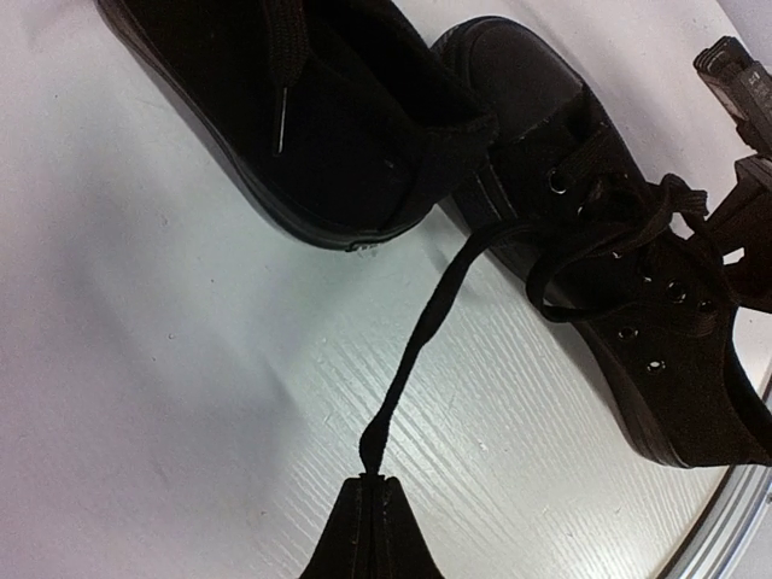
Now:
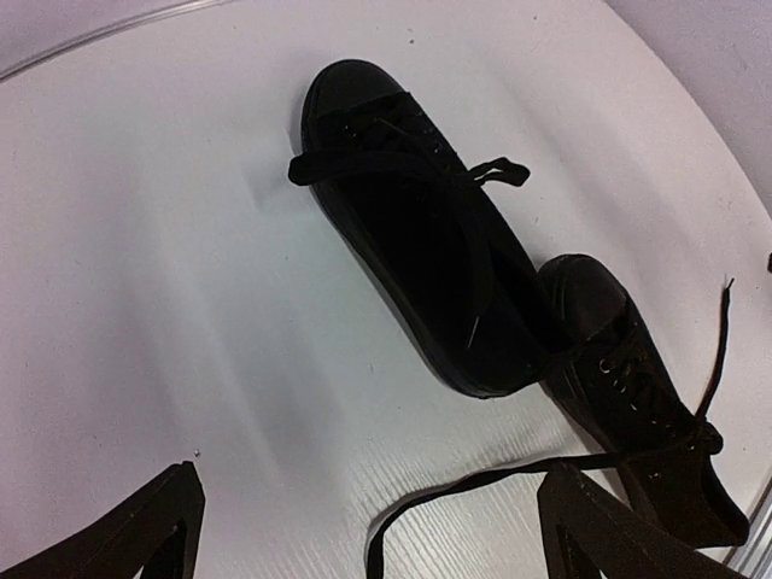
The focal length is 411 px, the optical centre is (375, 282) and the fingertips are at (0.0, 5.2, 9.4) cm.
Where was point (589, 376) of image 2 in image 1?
[532, 201]
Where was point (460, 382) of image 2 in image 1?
[293, 222]
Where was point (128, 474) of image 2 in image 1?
out of view
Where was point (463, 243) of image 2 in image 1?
out of view
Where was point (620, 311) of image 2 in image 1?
[574, 101]
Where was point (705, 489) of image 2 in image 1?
[728, 384]
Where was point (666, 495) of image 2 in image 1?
[672, 395]
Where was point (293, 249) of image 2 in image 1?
[64, 83]
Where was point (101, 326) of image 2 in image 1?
out of view
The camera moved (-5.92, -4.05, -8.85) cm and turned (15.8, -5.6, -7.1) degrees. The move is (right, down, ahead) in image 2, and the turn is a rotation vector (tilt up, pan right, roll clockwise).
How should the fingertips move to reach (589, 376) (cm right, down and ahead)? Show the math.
Same point in image 1: (532, 201)
Lens distortion: too large to triangulate
Estimated depth ~ 21.7 cm
Right of the camera ~ 12.7 cm
Down from the camera ~ 5.6 cm
Offset = (right, down, depth) - fingertips = (12.7, 5.6, 21.7) - (0.0, 5.2, 9.4) = (12.7, 0.4, 12.3) cm
Would closing now pinch that exact spot? no
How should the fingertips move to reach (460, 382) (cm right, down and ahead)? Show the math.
Same point in image 1: (293, 222)
Lens distortion: small
Without the rotation = (293, 222) rotated by (-15.8, 5.6, 7.1) degrees = (335, 329)
Disparity in x = 335 - 460 = -125 px
Pixels from centre = 335 - 375 = -40 px
Depth = (focal length * move right - pixels from centre * move ahead) / disparity = (411 * (-5.92) - (-40) * (-8.85)) / (-125) = (-2433.12 - 354) / (-125) = -2787.12 / (-125) = 22.3 cm
Right of the camera ~ 4.7 cm
Down from the camera ~ 5.6 cm
Offset = (right, down, depth) - fingertips = (4.7, 5.6, 22.3) - (0.0, 5.2, 9.4) = (4.7, 0.4, 12.9) cm
Would closing now pinch that exact spot? no
